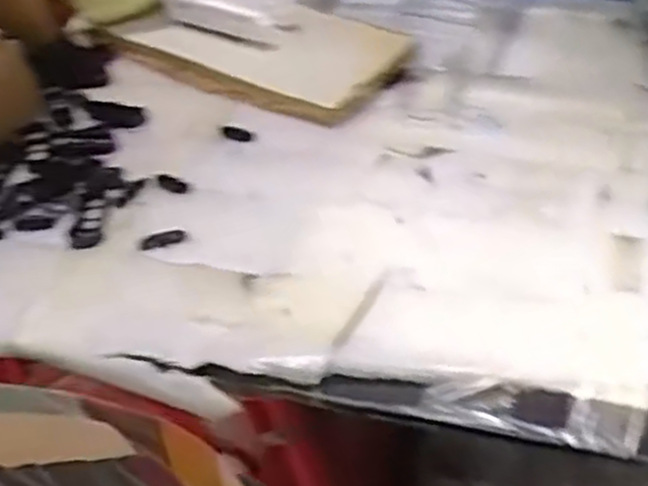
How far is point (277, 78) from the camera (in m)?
0.63
